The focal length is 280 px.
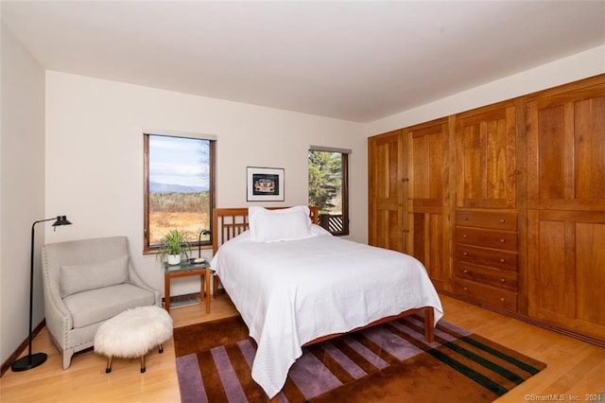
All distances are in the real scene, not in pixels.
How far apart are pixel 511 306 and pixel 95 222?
4.55 m

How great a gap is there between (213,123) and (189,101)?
0.37 meters

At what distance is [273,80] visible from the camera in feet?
10.1

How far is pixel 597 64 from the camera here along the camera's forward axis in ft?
7.90

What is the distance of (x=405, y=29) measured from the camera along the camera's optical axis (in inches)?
83.9

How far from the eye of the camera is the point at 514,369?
6.70 feet

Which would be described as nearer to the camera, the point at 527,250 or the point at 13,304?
the point at 13,304

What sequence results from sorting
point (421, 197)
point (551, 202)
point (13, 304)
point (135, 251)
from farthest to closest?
1. point (421, 197)
2. point (135, 251)
3. point (551, 202)
4. point (13, 304)

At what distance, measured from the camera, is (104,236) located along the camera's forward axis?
3.07 meters

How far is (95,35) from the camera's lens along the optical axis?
220 cm

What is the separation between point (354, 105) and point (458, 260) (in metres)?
2.46

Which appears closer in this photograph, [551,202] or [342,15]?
[342,15]

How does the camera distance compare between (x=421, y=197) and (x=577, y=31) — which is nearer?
(x=577, y=31)

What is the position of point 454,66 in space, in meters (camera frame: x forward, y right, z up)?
(2.77, 1.51, 1.34)

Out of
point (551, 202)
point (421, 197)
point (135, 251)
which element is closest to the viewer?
point (551, 202)

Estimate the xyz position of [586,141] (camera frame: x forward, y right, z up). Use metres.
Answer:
(2.46, 2.51, 0.53)

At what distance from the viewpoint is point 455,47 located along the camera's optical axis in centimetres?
241

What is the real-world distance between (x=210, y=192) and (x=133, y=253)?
3.77ft

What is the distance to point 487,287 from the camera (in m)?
3.16

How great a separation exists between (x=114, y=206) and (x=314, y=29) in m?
2.77

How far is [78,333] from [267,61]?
275 cm

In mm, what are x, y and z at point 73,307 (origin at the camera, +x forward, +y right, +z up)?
(2170, -1788, -829)

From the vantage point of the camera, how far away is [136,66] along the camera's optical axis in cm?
274
